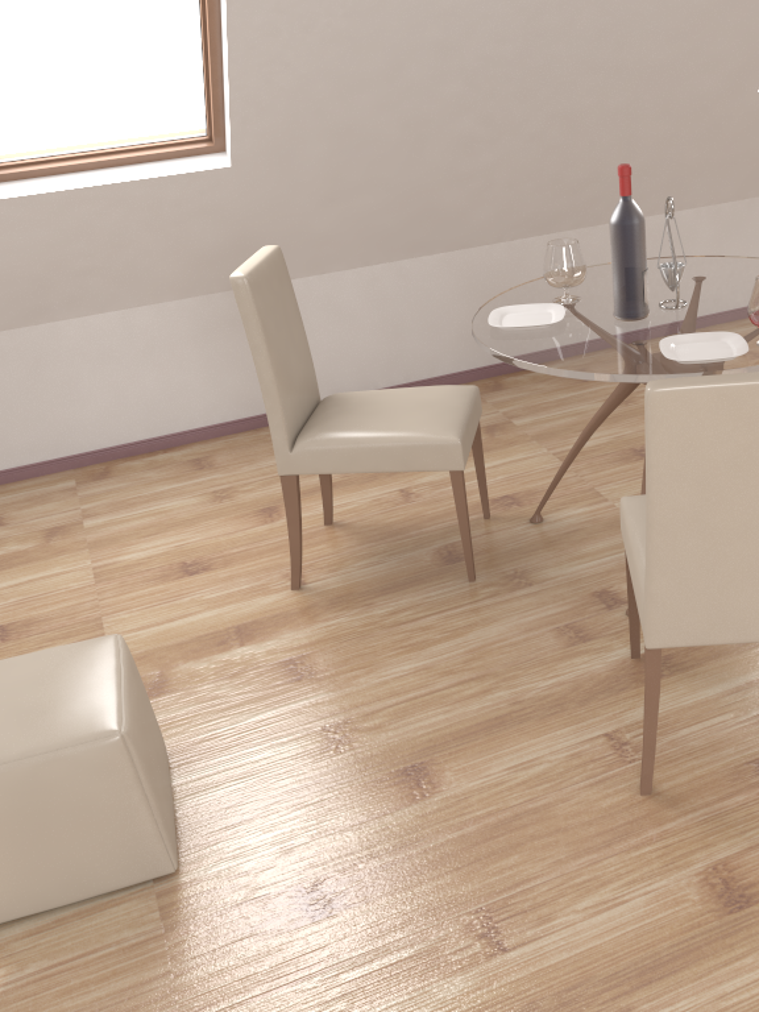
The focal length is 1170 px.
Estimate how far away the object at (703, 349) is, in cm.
307.5
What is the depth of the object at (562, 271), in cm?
359.1
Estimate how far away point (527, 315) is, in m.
3.44
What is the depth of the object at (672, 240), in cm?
341.7
